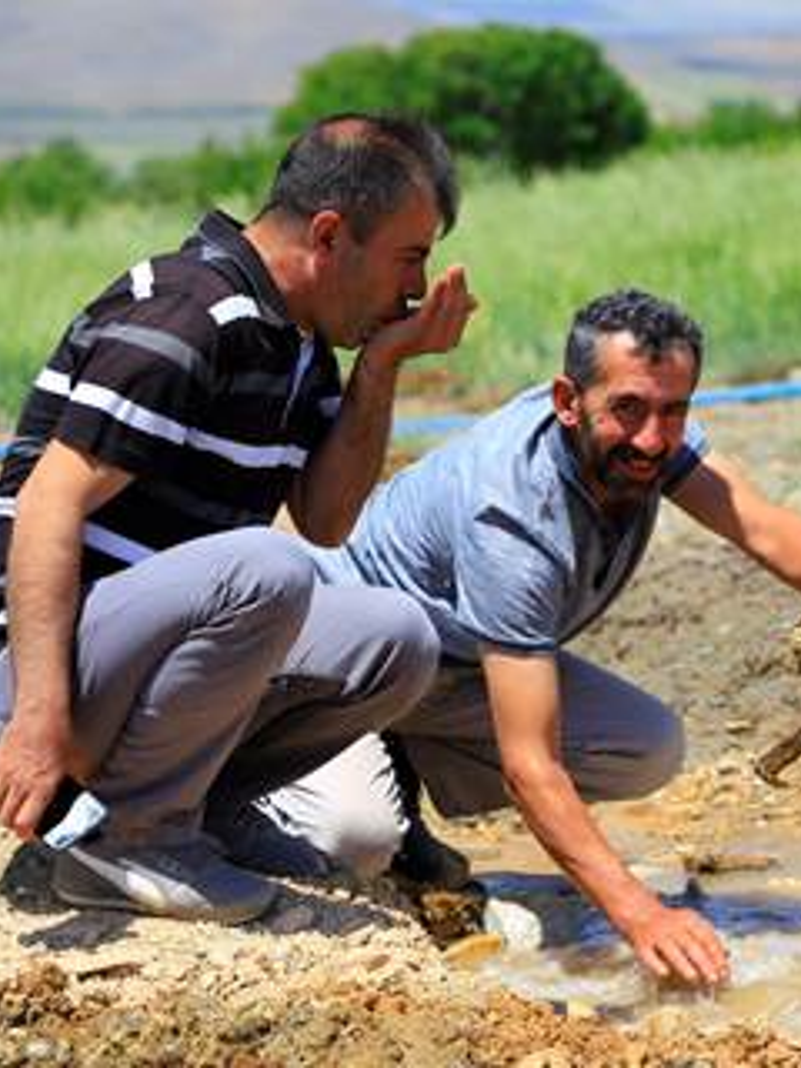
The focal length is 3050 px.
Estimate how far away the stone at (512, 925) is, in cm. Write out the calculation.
Endpoints: (484, 925), (542, 925)
Physical span ≈ 10.1 cm
Span in the image = 542 - 484 = 58 px
Depth = focal length * physical span / span in the image = 3050 * 10.1 / 58 = 531.1 cm
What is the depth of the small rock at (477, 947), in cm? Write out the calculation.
Endpoints: (448, 960), (501, 936)
Physical span ≈ 10.1 cm
Span in the image = sqrt((501 - 448)^2 + (960 - 936)^2) = 58 px
Depth = focal length * physical span / span in the image = 3050 * 10.1 / 58 = 531.1 cm
